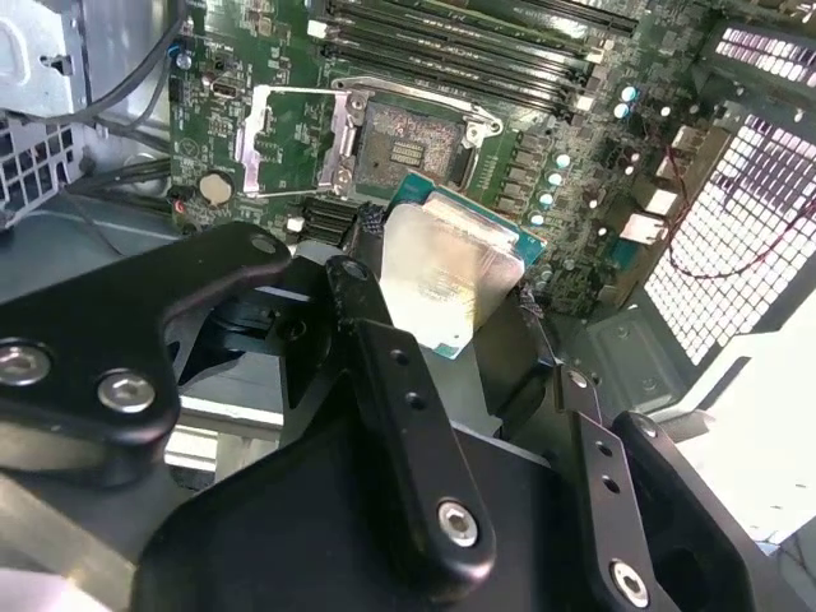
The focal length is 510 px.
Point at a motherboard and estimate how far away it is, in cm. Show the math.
Position in the image: (537, 107)
Edges: (172, 158), (662, 158)
Size in pixels = 662 - 172 = 490 px
Real size: about 29.9 cm
Distance from the camera = focal length * real size / size in pixels = 510 * 29.9 / 490 = 31.1 cm
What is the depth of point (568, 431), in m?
0.096
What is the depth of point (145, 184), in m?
0.342
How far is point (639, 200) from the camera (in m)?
0.307
